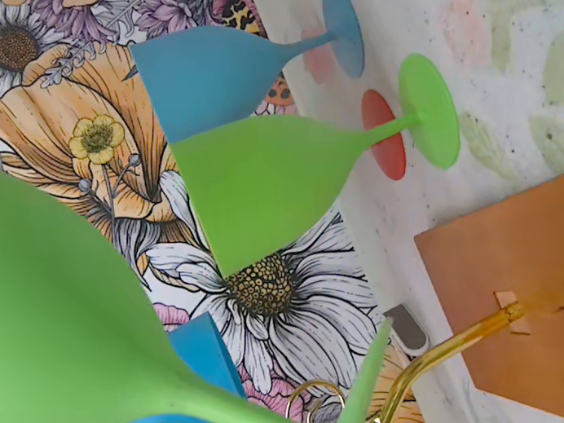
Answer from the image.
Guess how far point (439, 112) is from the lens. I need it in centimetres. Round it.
Roughly 35 cm from the viewpoint.

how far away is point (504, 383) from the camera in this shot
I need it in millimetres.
351 mm from the camera.

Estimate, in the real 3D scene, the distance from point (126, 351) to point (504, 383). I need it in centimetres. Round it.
29 cm or so.

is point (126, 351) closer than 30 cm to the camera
Yes

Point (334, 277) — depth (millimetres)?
Maybe 715 mm.

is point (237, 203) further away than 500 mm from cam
No

